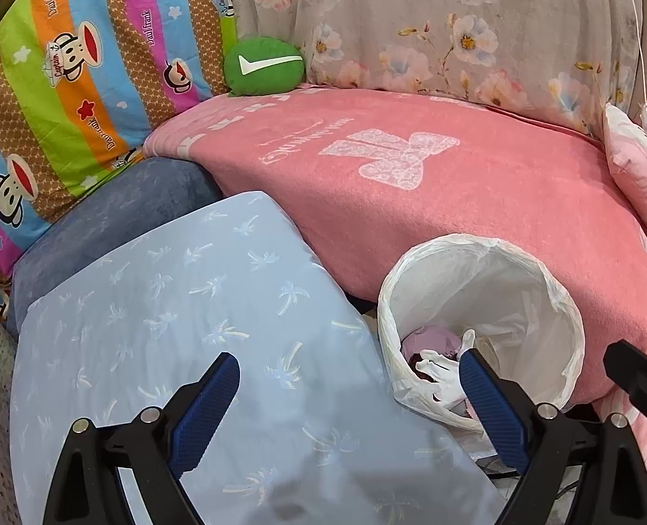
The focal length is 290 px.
Between pixel (358, 131) and pixel (539, 413), which is further from where the shot was taken? Answer: Pixel (358, 131)
Which is at a greater distance from the camera, pixel (332, 472) or pixel (306, 364)? Answer: Pixel (306, 364)
What distance is pixel (303, 390) from the camera at? Answer: Roughly 0.263m
How much distance separates the camera from pixel (390, 71)? Answer: Roughly 0.865m
Looking at this photo, what's the depth of pixel (535, 380)? Answer: Roughly 0.280m
